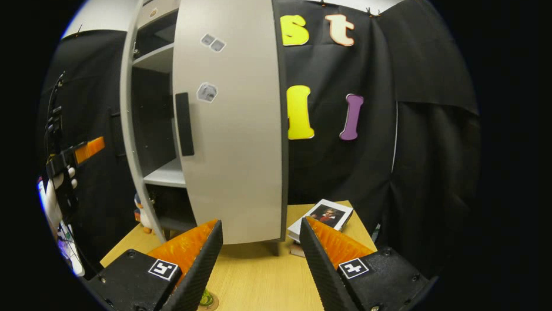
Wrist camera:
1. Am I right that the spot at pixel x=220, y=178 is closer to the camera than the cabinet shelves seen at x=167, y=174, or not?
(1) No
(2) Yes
(2) Yes
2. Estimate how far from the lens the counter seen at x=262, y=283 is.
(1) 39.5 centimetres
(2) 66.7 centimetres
(1) 39.5 centimetres
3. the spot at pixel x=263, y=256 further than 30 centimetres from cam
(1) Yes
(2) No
(1) Yes
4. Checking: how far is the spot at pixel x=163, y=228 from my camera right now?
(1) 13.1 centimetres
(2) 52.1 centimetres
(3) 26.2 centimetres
(2) 52.1 centimetres
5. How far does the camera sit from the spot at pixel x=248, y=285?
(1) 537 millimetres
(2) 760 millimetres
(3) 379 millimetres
(3) 379 millimetres
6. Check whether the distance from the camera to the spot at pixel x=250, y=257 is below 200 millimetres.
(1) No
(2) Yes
(1) No
